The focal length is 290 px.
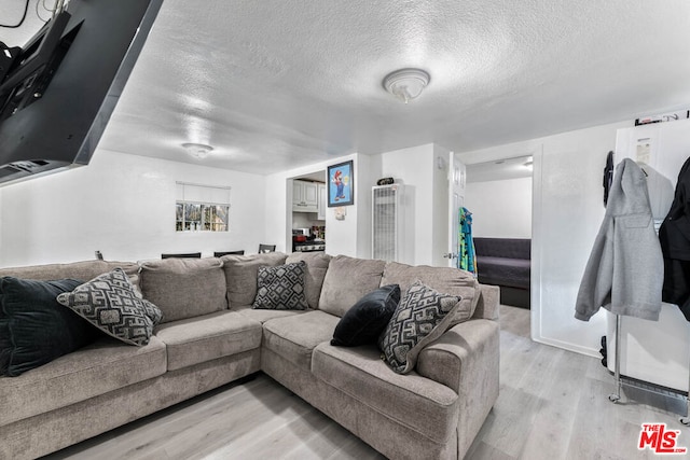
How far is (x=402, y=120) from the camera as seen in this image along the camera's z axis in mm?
2863

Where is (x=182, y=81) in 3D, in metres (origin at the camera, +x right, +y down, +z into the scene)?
(-1.20, -1.10, 2.12)

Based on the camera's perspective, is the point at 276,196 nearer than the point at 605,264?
No

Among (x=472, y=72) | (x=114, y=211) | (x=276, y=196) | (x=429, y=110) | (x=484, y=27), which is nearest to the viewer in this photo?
(x=484, y=27)

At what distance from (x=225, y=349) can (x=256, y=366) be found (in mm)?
341

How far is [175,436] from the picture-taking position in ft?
5.56

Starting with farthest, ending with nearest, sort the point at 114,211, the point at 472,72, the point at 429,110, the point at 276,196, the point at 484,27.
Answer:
the point at 276,196, the point at 114,211, the point at 429,110, the point at 472,72, the point at 484,27

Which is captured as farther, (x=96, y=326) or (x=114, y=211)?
(x=114, y=211)

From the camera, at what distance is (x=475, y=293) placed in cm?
191

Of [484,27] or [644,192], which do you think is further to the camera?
[644,192]

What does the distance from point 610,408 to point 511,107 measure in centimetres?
241

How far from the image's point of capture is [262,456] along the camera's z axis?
156cm

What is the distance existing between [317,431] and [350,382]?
1.54ft

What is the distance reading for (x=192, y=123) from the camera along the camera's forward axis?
299 cm

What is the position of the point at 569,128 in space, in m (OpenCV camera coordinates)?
(2.35, -1.06, 2.99)

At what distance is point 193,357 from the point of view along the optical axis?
1938 millimetres

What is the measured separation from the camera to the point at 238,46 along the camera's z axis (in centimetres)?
171

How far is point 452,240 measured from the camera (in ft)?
10.4

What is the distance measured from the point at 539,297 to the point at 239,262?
3286 mm

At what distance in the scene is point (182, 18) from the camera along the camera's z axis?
58.2 inches

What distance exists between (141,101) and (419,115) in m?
2.49

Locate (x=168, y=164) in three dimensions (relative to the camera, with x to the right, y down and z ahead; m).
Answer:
(-2.85, -1.06, 4.64)

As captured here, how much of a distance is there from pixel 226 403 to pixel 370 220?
3.02m
